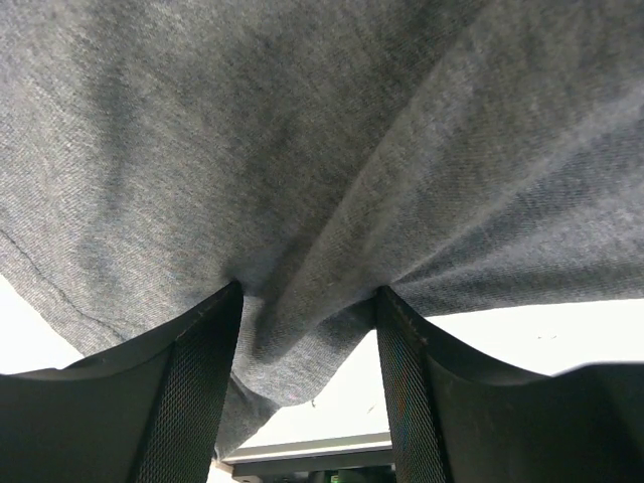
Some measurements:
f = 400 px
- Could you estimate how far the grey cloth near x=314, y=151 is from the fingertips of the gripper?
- 2.3in
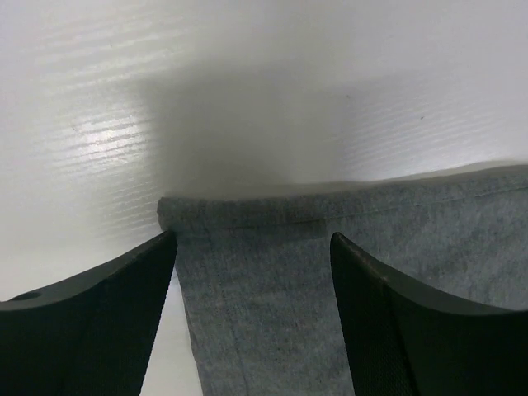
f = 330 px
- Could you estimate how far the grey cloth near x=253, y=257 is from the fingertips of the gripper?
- 0.8in
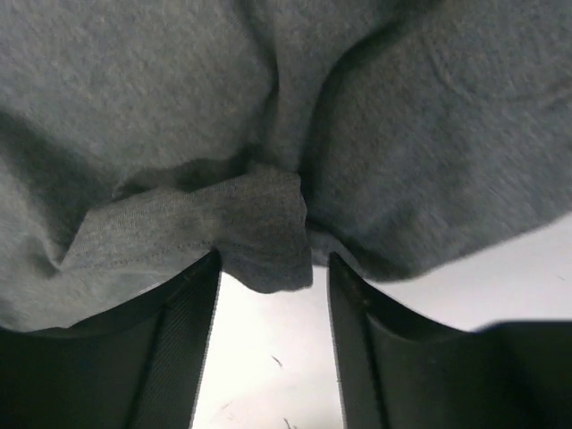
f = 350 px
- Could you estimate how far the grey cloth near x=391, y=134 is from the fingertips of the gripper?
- 2.7in
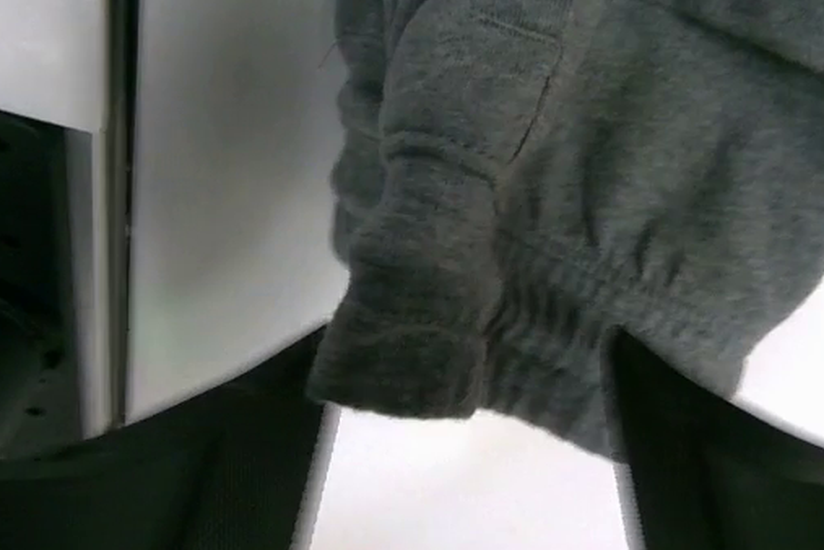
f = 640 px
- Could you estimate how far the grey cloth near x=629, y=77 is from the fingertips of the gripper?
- 2.9in
